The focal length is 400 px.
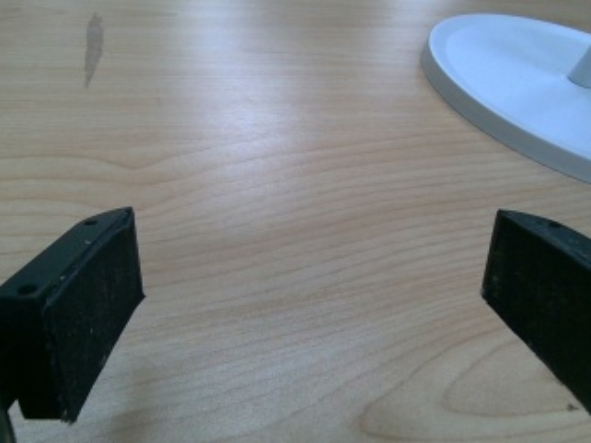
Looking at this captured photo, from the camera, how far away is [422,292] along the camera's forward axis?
0.148 metres

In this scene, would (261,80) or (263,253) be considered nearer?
(263,253)

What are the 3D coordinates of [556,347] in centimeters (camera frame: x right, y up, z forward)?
(4.9, -2.4, 7.7)

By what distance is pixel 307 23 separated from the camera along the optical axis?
0.298 meters

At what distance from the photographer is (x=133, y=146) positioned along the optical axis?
17.4 centimetres

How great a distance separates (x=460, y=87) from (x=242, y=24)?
0.150 m

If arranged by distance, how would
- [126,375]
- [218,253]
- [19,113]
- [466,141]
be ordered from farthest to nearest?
[466,141], [19,113], [218,253], [126,375]

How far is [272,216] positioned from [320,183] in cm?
3.1

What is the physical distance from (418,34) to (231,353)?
0.965 ft

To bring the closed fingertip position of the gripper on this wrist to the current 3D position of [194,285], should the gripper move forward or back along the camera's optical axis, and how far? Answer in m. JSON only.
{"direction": "forward", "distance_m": 0.021}

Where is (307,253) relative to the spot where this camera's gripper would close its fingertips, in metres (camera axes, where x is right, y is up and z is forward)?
(0.001, -0.010, 0.039)

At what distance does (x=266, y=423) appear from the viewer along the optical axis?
4.28 inches

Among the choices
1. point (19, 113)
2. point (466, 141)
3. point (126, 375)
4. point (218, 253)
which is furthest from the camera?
point (466, 141)

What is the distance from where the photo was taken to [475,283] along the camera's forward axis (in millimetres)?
155

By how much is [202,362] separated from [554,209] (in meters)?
0.176

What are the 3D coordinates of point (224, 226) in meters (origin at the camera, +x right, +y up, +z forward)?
(-0.027, -0.002, 0.152)

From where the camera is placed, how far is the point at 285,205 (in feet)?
0.544

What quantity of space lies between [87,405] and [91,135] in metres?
0.118

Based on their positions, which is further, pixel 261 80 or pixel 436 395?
pixel 261 80

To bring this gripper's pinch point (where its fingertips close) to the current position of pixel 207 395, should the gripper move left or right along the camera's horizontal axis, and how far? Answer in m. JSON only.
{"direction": "left", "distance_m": 0.028}

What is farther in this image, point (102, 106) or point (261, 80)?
point (261, 80)

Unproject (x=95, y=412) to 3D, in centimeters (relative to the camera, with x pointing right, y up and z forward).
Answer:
(-5.3, -5.1, 10.2)

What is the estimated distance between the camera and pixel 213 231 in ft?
0.491

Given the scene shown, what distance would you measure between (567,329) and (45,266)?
0.306 ft

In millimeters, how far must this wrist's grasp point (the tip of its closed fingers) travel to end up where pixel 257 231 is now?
45

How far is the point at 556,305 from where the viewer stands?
0.077 meters

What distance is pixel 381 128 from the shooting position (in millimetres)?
217
